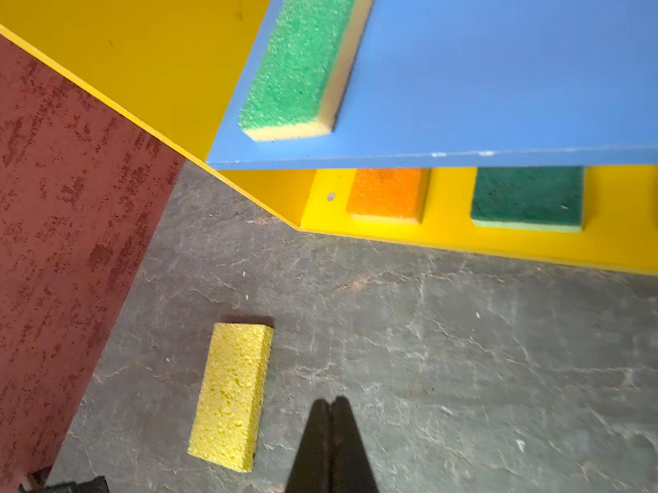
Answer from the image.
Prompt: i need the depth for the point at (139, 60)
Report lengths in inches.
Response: 8.8

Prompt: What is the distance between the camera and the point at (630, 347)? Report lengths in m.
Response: 0.218

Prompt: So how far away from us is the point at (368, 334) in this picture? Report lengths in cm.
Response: 31.0

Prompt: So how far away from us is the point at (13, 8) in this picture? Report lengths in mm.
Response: 171

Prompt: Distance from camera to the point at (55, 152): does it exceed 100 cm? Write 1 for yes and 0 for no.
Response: 0

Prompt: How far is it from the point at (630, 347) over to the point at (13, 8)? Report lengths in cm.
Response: 39.5

